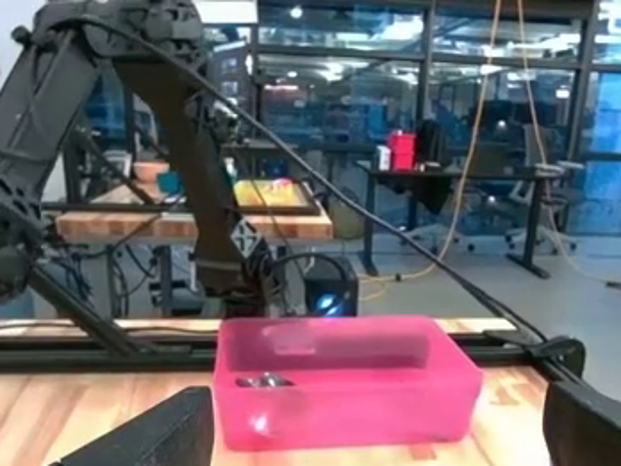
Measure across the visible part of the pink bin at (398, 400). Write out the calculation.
Real size ≈ 24.6 cm
Opposite edges: (213, 385), (480, 381)
Size in the image = √((480 − 213)² + (385 − 381)²) = 267 px
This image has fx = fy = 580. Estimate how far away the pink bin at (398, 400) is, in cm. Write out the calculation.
Distance from the camera = focal length × real size / size in the image = 580 × 24.6 / 267 = 53.4 cm
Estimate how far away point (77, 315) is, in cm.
65.7
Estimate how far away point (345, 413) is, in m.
0.534
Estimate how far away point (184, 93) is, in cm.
50.1
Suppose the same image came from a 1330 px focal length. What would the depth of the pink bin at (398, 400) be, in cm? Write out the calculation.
Distance from the camera = focal length × real size / size in the image = 1330 × 24.6 / 267 = 122.5 cm
